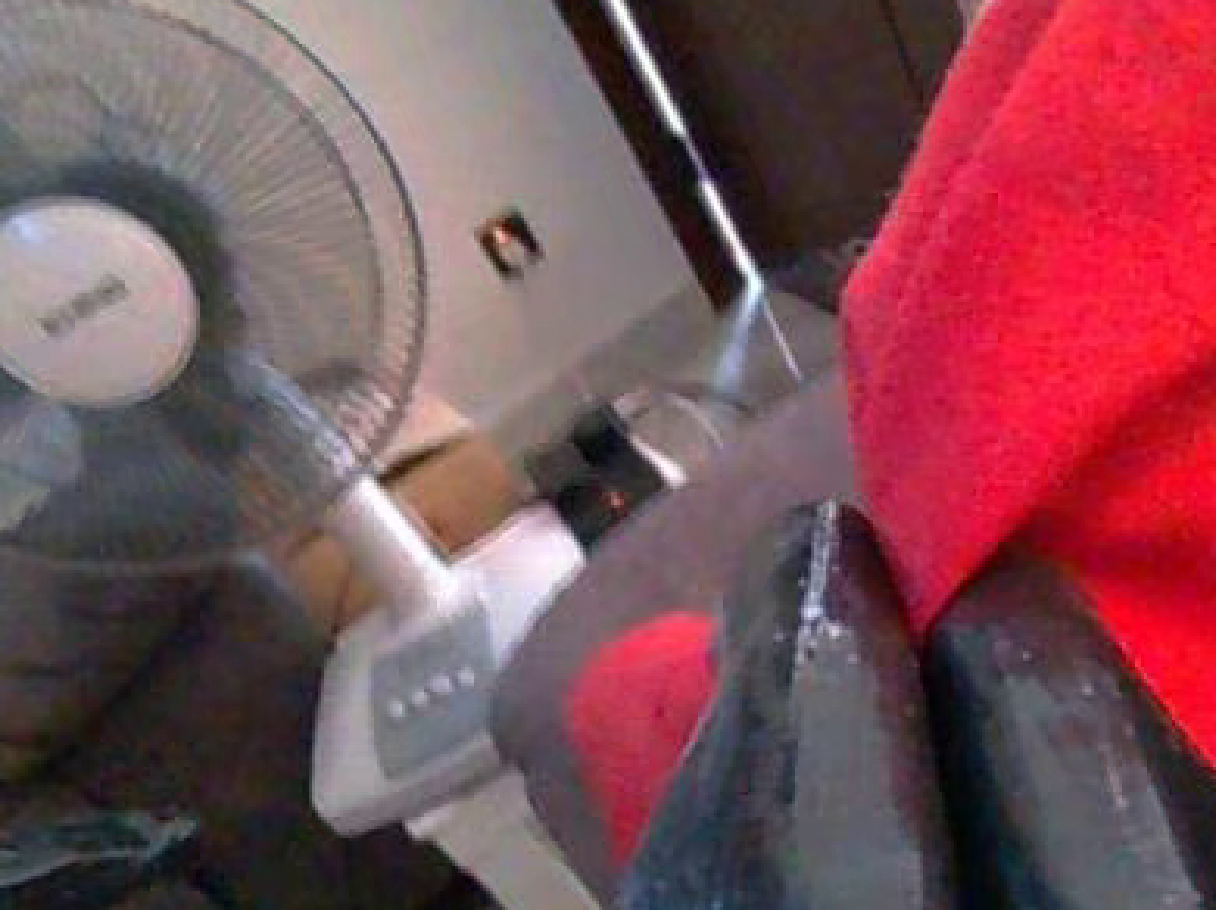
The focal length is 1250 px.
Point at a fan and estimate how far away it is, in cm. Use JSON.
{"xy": [116, 257], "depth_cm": 66.9}
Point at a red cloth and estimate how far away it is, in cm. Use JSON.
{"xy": [1155, 288], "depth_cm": 8.4}
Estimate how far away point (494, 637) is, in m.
1.022
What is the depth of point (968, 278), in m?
0.084
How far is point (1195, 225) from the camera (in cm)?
8.5
